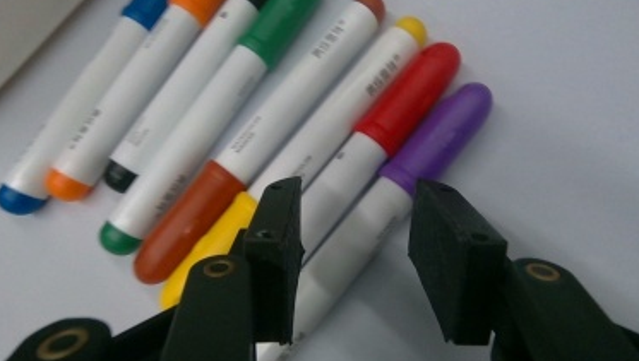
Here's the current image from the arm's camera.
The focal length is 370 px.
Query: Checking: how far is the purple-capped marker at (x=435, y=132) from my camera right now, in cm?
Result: 12.6
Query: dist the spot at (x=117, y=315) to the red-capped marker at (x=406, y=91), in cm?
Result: 13.3
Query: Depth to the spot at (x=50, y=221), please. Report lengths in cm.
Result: 15.1
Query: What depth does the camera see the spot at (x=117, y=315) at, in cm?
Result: 13.7
